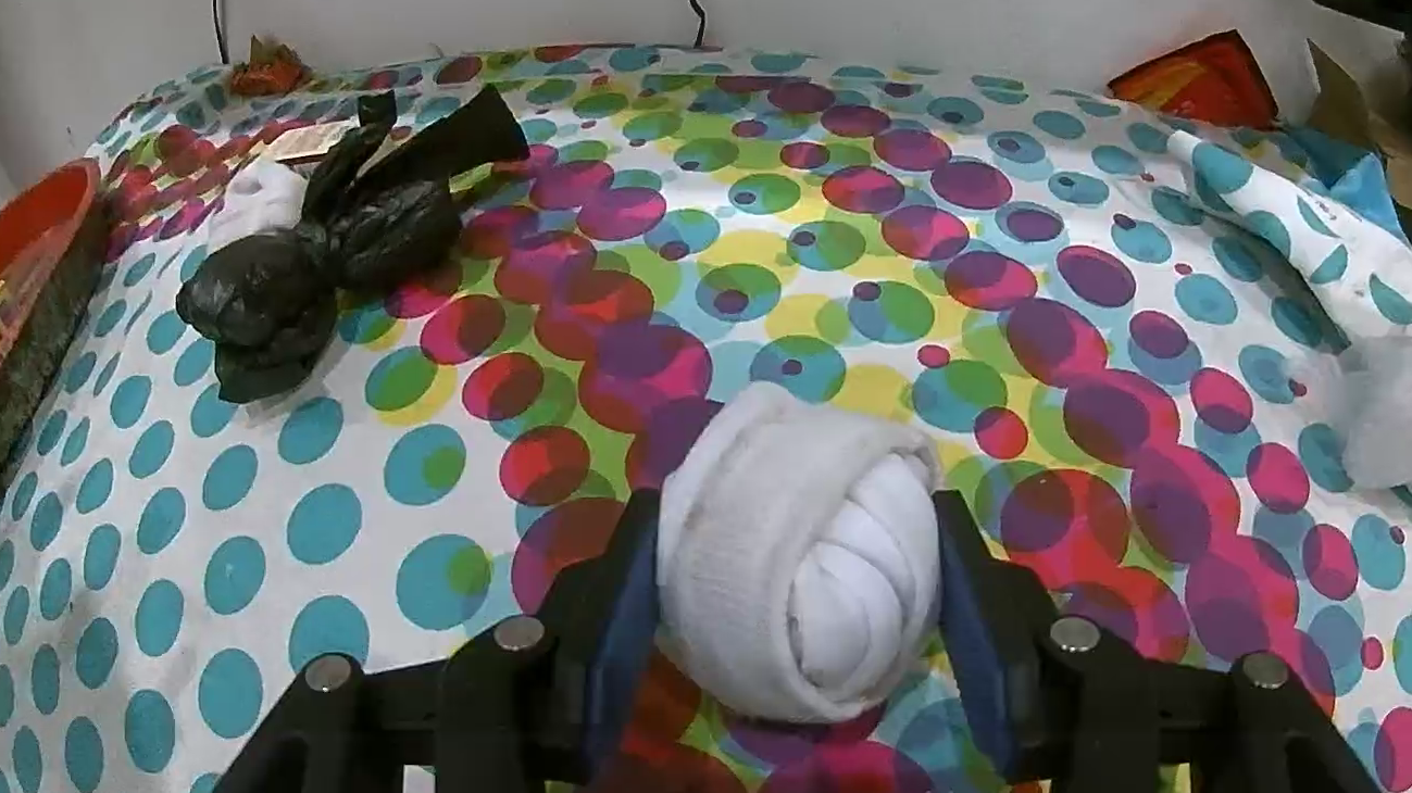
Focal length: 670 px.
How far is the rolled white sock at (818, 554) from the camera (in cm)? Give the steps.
Physical size ≈ 4.3 cm
Opposite edges: (658, 550), (940, 558)
Apparent size = √((940 − 658)² + (558 − 550)²) = 282 px
Depth = focal length × physical size / apparent size = 670 × 4.3 / 282 = 10.2 cm
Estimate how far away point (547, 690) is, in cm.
7.0
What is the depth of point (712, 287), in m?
0.196
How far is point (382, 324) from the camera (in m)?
0.185
